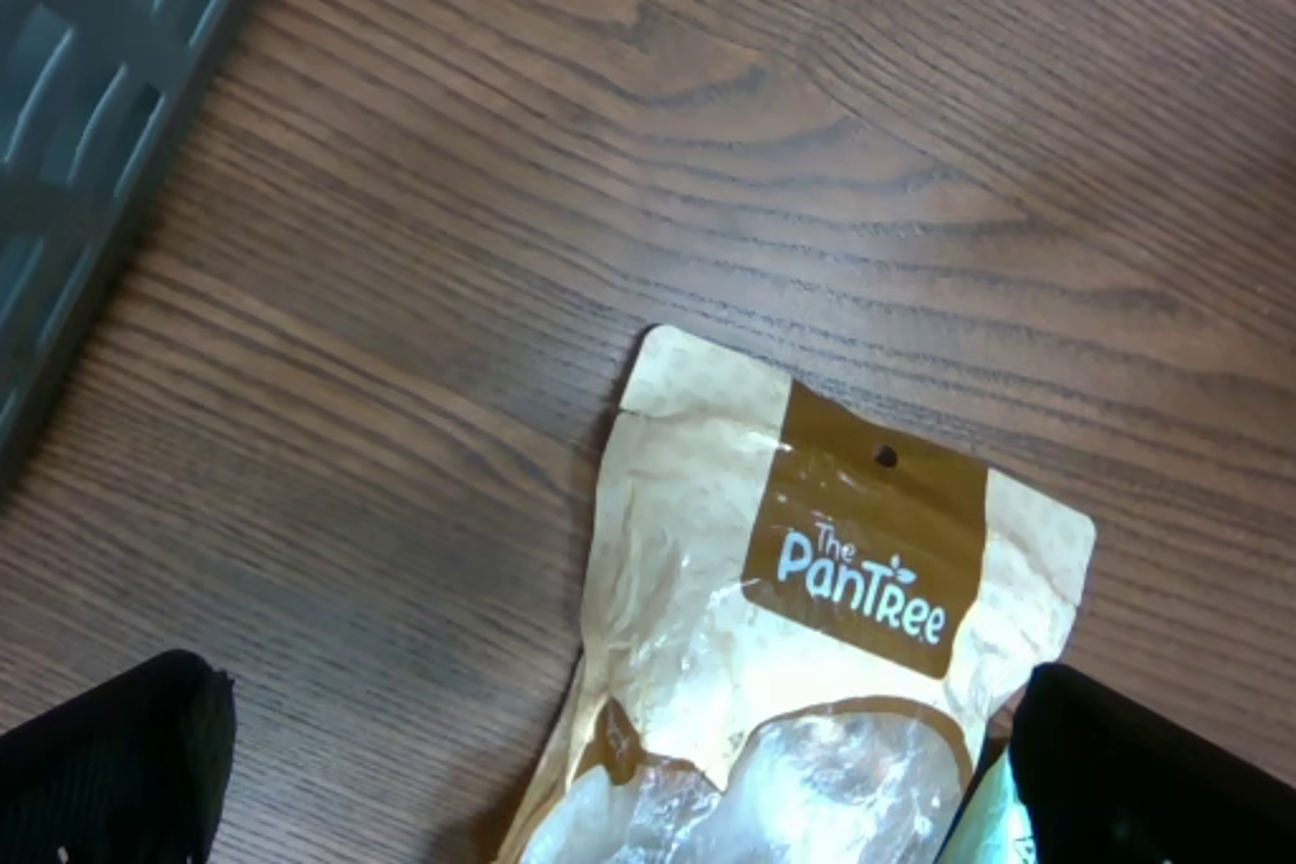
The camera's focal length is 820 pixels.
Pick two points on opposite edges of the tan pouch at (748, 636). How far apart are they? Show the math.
Real size ≈ 12.6 cm
Endpoints: (583, 593), (1001, 703)
Size in pixels = √((1001 - 583)² + (703 - 593)²) = 432 px
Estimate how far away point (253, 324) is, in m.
0.23
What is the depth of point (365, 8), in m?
0.22
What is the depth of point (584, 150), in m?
0.23
